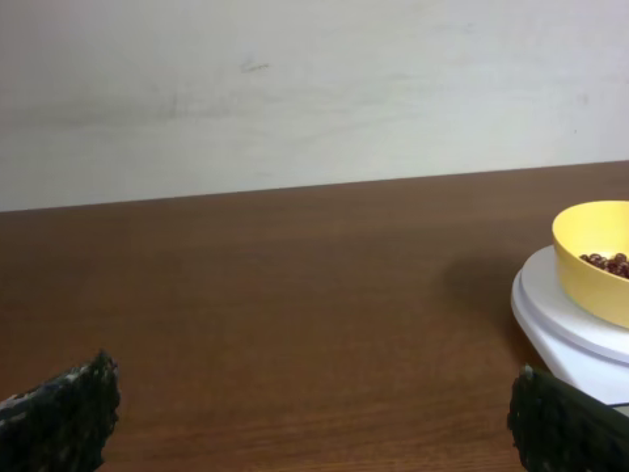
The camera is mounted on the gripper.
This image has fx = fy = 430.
The distance from the camera to the point at (423, 130) minus the distance to the point at (195, 310) comes out to 20 centimeters.
The point at (235, 67) is at a depth of 54 centimeters.
In the comparison between the point at (628, 329) and the point at (490, 41), the closer to the camera is the point at (628, 329).
In this photo, of the point at (36, 352) and the point at (617, 63), the one closer to the camera is the point at (36, 352).
The point at (36, 352) and the point at (628, 329) sit about 45 centimeters from each other.
In the real scene, the point at (490, 41) and the point at (235, 67) are separated by 33 centimeters, point to point.
